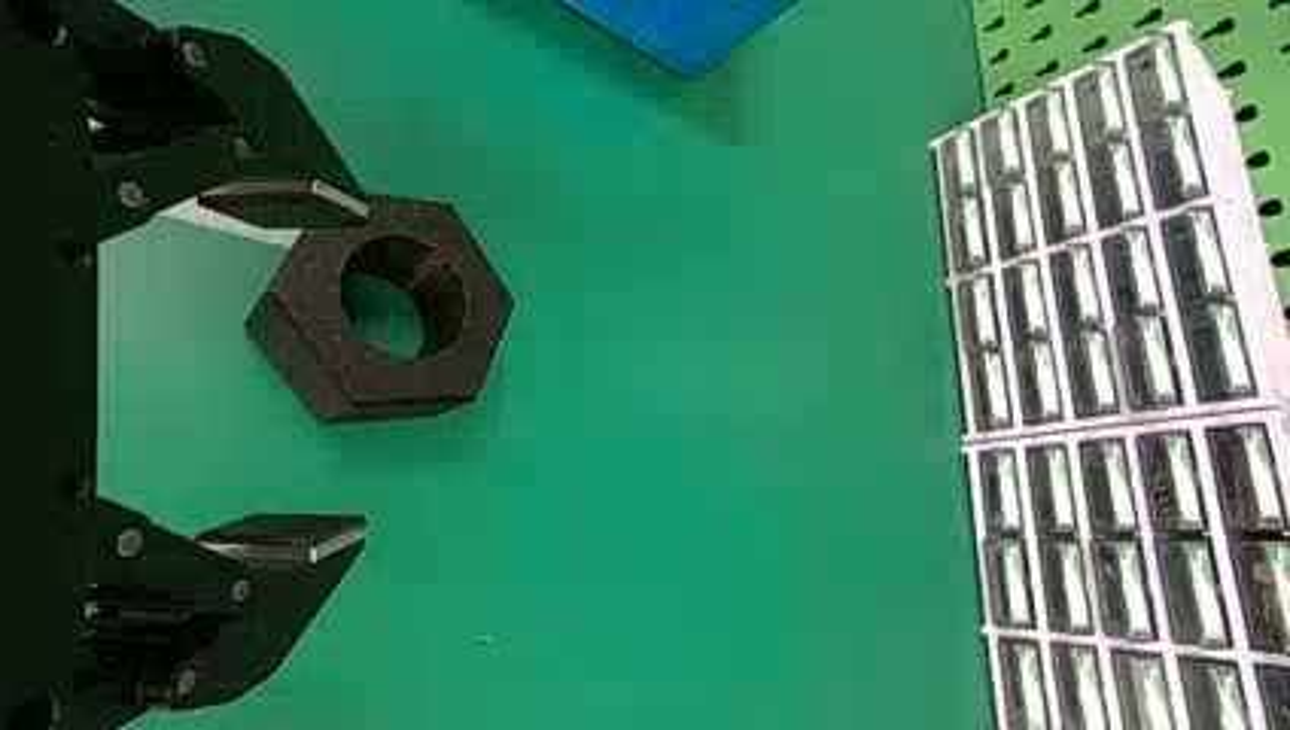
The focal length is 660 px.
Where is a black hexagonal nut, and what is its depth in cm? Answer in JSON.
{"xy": [415, 250], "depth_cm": 27.3}
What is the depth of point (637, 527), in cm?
36.7
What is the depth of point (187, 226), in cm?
25.6
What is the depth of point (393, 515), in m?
0.286
